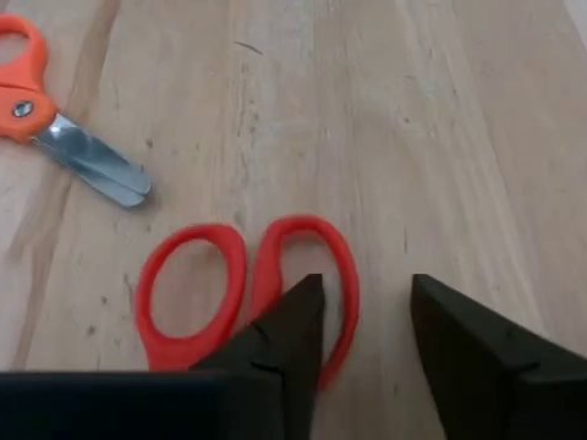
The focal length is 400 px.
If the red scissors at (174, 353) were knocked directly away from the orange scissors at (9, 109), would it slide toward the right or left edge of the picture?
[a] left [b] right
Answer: [b]
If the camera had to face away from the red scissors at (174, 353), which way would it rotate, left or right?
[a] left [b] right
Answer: [b]
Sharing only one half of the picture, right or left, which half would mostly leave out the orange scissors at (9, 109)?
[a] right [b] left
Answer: [a]
